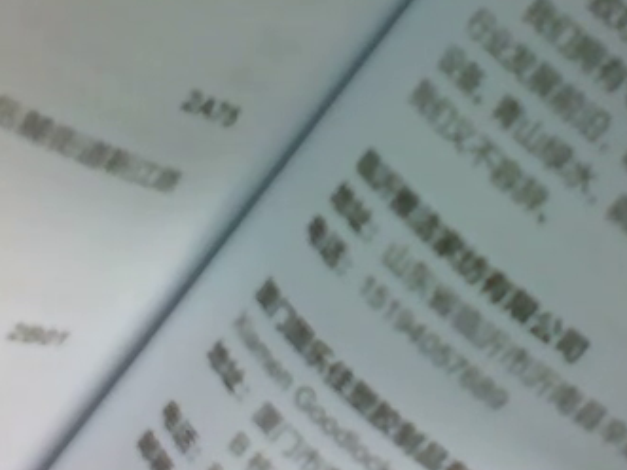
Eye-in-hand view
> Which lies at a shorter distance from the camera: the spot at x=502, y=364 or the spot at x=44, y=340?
That's the spot at x=502, y=364.
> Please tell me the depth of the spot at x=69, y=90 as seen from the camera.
13.1 centimeters from the camera.
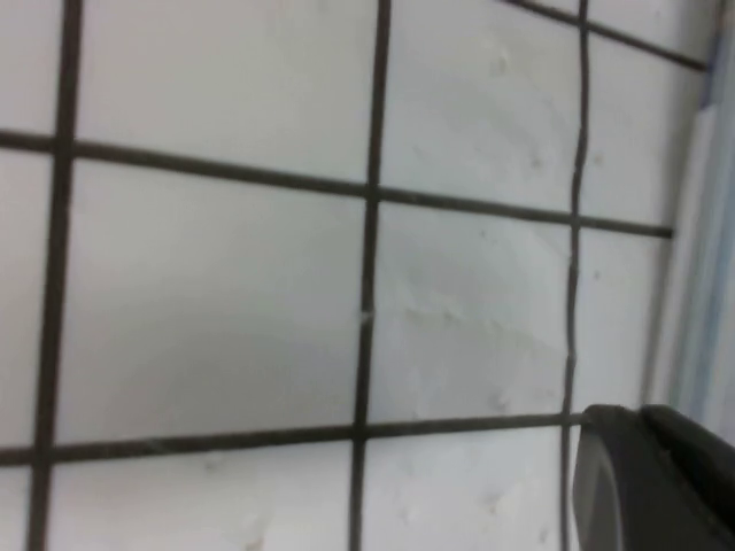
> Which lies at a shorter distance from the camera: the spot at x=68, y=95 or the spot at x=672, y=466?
That's the spot at x=672, y=466.
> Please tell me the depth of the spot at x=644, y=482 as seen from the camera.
8.6 centimeters from the camera.
